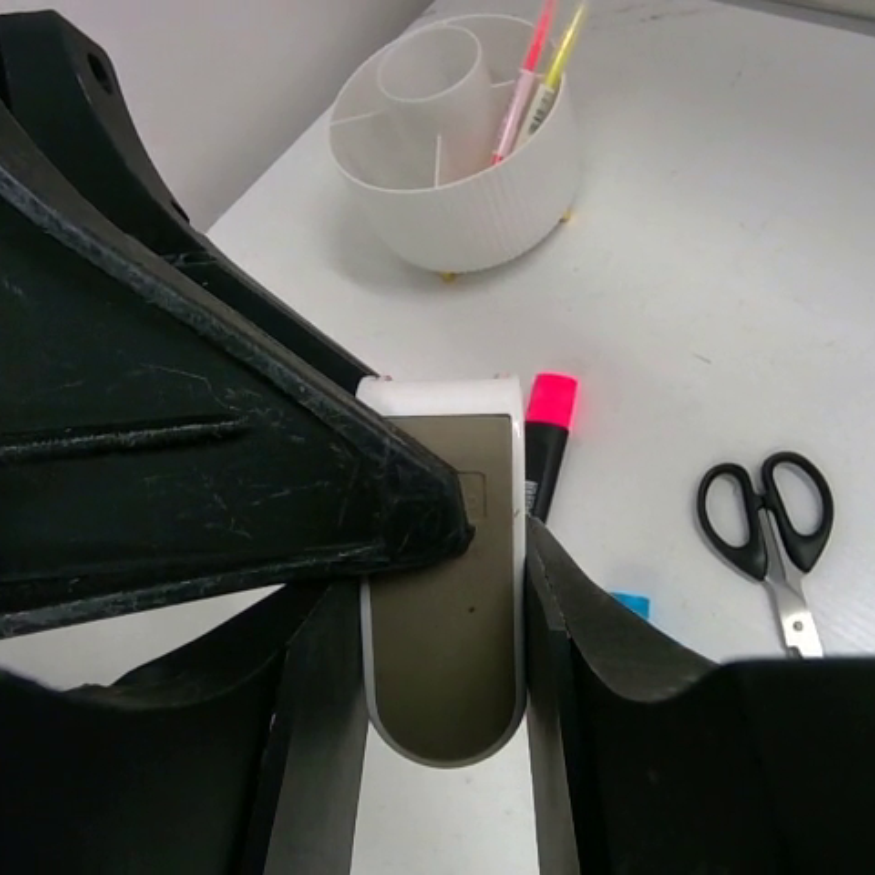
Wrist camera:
Q1. which way does the pink highlighter near (x=527, y=81) need to move to get to the scissors near (x=761, y=560)? left or right?
A1. Right

Q2. Toward the pink highlighter near (x=527, y=81), does the scissors near (x=761, y=560) need to move up or down in the image?
A2. Up

